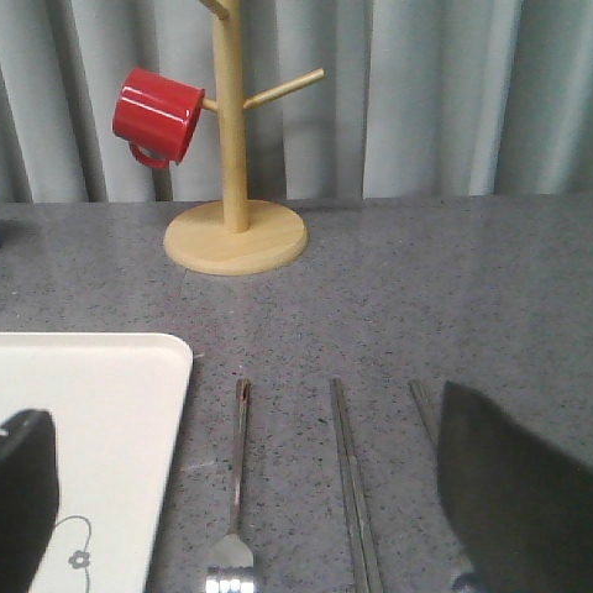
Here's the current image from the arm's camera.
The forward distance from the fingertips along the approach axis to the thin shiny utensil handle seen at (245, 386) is 28.9 centimetres.
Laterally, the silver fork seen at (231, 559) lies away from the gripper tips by 0.8 centimetres to the left.
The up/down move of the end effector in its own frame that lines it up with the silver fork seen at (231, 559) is 18.4 centimetres down.
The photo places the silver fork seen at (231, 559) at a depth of 32.9 centimetres.
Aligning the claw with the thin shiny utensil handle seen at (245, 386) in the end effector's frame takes 0.1 centimetres to the left and 15.5 centimetres down.
